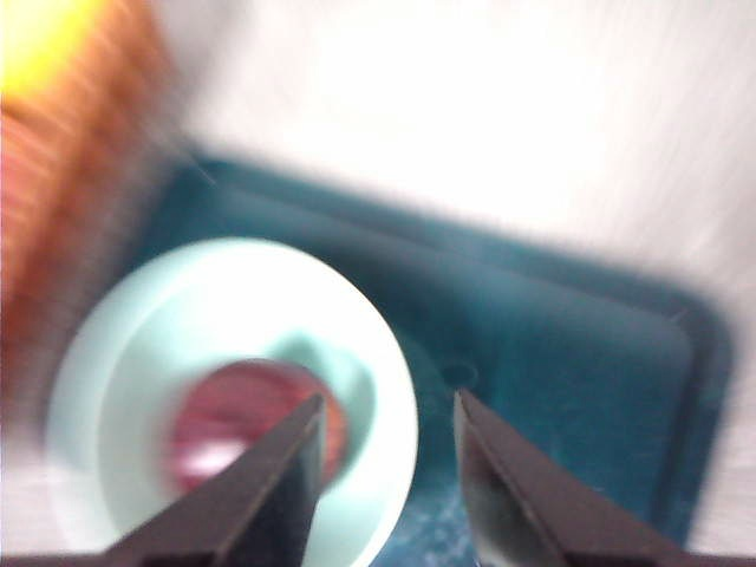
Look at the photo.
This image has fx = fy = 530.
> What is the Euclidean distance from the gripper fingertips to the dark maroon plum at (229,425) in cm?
9.5 centimetres.
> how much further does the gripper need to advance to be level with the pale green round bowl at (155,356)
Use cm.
8.0 centimetres.
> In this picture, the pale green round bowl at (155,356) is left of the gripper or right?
Left.
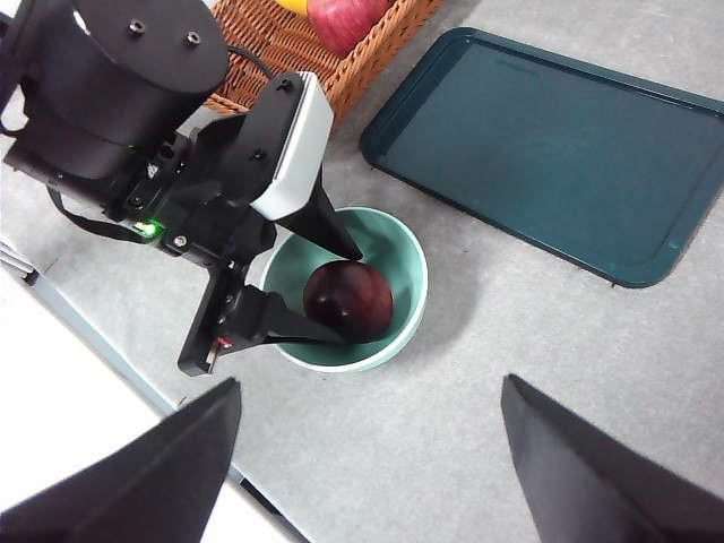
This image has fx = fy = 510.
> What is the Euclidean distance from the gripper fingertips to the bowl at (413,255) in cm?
23.4 centimetres.
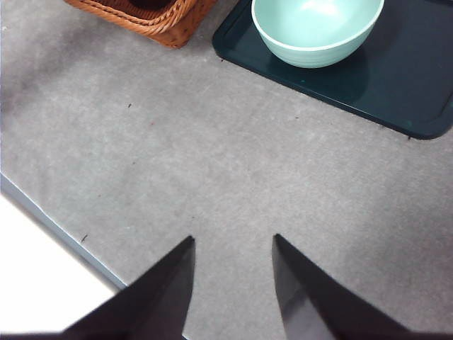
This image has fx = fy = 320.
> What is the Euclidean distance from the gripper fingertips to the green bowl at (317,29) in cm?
30.8 centimetres.
